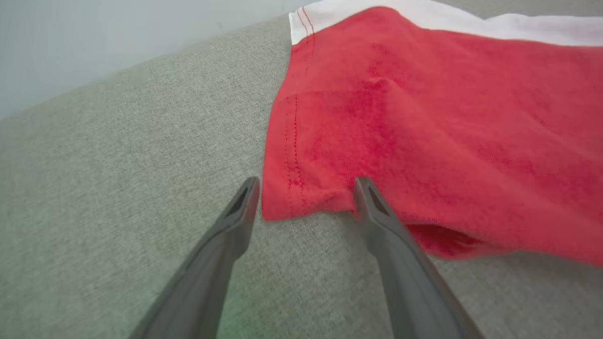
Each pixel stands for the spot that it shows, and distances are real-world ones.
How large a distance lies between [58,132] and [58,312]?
0.100 meters

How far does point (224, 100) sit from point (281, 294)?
0.344 ft

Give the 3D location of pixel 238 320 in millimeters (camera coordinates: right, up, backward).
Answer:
(-21, -51, -82)

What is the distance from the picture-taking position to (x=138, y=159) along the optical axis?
11.4 cm

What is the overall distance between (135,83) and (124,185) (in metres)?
0.082

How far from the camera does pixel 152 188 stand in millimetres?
105

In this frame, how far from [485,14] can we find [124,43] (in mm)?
361

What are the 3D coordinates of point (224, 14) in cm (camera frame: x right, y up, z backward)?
(-9.4, 18.8, -27.9)

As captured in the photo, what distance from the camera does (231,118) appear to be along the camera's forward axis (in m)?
0.127

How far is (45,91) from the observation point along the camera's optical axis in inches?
9.64

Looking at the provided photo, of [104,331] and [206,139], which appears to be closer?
[104,331]

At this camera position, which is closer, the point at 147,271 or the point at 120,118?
the point at 147,271

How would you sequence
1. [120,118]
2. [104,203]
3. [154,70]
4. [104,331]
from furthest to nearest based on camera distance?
[154,70], [120,118], [104,203], [104,331]

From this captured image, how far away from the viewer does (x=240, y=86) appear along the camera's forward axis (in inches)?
5.66

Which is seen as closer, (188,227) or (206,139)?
(188,227)

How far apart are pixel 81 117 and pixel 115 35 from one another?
17.1 centimetres

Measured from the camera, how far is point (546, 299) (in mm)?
85

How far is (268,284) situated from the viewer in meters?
0.088

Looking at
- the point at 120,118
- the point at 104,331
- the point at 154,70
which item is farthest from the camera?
the point at 154,70

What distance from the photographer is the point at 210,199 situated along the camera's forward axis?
0.101 m

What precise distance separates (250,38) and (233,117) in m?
0.094

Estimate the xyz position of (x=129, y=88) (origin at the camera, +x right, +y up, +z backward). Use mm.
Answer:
(-110, 51, -148)

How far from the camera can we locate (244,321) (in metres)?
0.082
